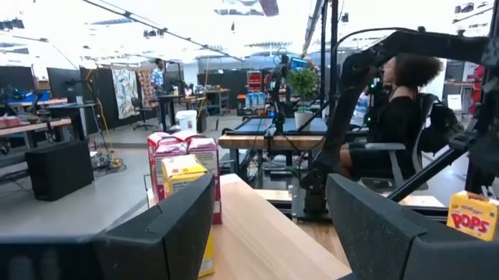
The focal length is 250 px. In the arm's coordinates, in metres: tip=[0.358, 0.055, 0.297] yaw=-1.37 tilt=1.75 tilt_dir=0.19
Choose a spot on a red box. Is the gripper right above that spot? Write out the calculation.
Red box: at (203, 147)
Spot straight below the gripper: below the image
Offset right in the image ≈ -0.079 m
Offset up in the image ≈ 0.246 m
Image right, in the arm's axes = (cos(yaw), sin(yaw)) = (cos(-1.37), sin(-1.37)) = (0.199, -0.980)
Image up, in the arm's axes = (-sin(yaw), cos(yaw)) = (0.980, 0.199)
Move = offset right × image right + offset up × image up = -0.079 × (0.199, -0.980) + 0.246 × (0.980, 0.199) = (0.225, 0.126) m
Target = tip + move = (0.358, 0.055) + (0.225, 0.126) = (0.583, 0.181) m
Distance to move = √(0.225² + 0.126²) = 0.258 m
Lined up (within 0.02 m)? 0.258 ≥ 0.02, so no
